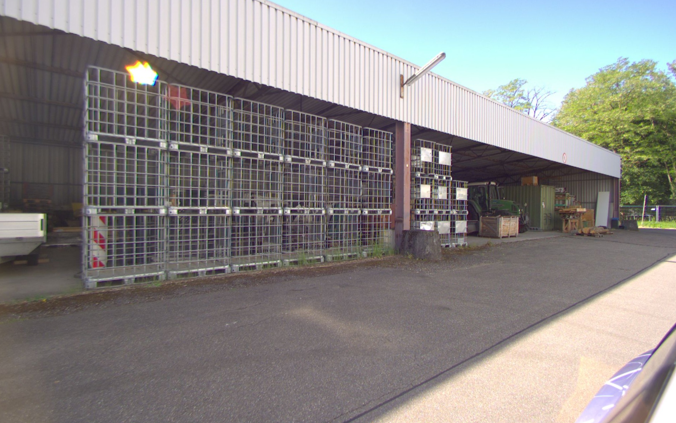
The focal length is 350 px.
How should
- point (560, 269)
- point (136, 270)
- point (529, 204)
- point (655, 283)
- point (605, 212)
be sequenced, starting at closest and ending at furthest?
point (136, 270) < point (655, 283) < point (560, 269) < point (529, 204) < point (605, 212)

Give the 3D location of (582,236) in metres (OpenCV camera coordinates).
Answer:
(12.64, 1.23, 18.37)

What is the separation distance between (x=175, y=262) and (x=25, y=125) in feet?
43.4

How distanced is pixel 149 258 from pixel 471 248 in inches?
389

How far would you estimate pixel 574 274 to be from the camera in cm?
790

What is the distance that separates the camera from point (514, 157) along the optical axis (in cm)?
2697

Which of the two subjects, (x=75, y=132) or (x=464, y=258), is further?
(x=75, y=132)

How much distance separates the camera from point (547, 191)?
22823mm

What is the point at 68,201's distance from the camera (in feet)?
54.7

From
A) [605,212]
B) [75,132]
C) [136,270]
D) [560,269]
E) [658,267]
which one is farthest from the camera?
[605,212]

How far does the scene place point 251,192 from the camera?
8.89m

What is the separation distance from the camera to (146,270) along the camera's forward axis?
253 inches

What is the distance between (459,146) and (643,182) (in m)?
26.8

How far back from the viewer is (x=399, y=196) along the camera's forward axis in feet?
35.9

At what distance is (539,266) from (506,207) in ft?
39.5

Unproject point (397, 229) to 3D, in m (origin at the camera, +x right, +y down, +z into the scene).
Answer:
(1.81, 0.54, 10.82)

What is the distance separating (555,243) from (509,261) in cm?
660

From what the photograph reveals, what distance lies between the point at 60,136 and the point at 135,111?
12523 mm

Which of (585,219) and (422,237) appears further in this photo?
(585,219)

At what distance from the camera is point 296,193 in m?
9.28

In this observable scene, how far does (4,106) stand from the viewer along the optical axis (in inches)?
481

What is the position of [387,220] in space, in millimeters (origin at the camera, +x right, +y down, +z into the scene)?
(1465, 257, 10510)

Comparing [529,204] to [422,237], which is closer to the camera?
[422,237]
